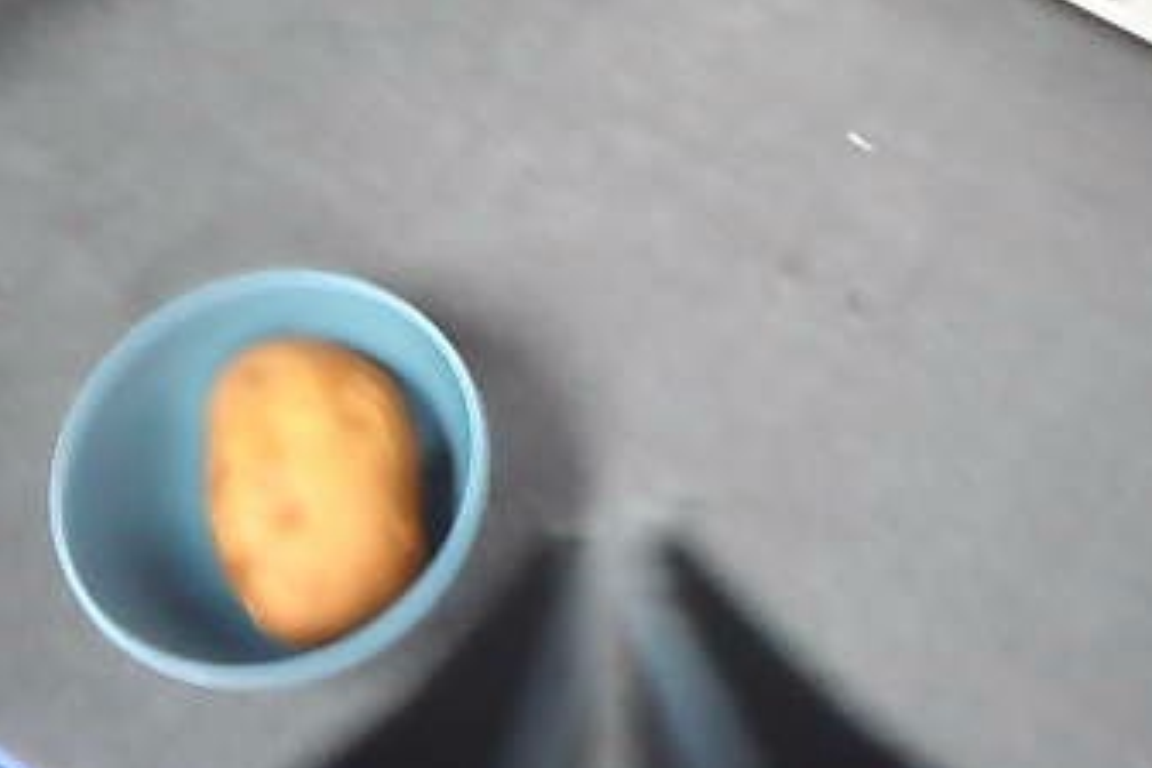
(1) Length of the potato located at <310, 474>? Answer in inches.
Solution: approx. 3.4 in
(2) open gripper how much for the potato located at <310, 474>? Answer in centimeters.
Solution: approx. 5.8 cm
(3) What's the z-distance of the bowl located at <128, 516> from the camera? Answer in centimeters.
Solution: approx. 45.4 cm
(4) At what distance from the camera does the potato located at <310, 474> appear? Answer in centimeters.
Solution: approx. 43.0 cm
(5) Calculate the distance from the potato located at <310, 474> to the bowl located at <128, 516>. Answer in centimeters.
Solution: approx. 6.5 cm
